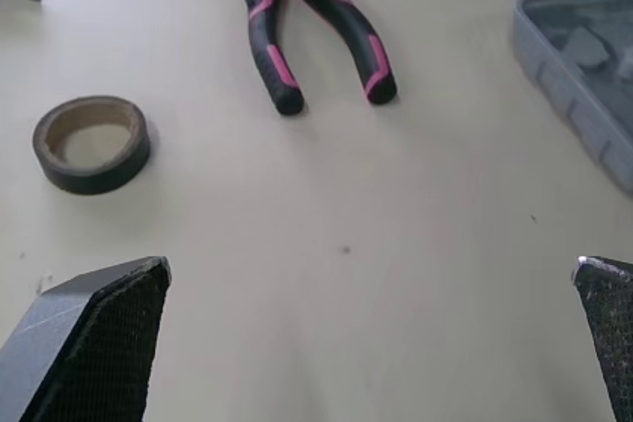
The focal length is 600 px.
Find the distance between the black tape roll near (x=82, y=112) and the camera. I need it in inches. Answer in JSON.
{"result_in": 9.3}
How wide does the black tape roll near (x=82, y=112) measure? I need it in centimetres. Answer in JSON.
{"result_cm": 4.1}
